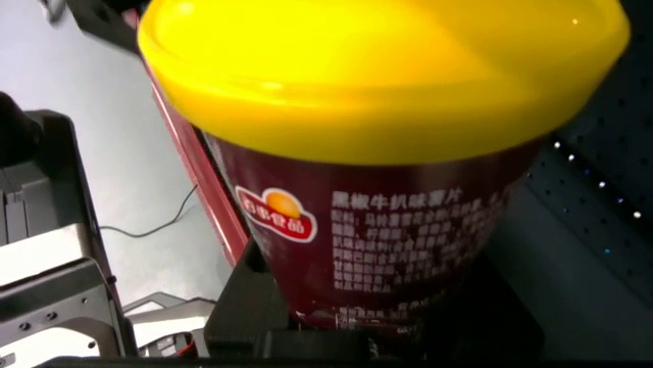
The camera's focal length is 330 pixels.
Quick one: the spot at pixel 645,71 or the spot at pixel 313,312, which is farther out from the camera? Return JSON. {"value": "spot at pixel 645,71"}
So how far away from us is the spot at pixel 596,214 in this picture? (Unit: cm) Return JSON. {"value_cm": 33.3}
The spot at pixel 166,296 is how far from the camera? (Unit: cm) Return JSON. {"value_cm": 99.9}
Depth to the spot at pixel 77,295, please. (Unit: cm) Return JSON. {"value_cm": 40.2}
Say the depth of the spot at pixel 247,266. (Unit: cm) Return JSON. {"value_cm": 8.7}
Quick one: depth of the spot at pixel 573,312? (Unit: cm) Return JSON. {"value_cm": 33.0}
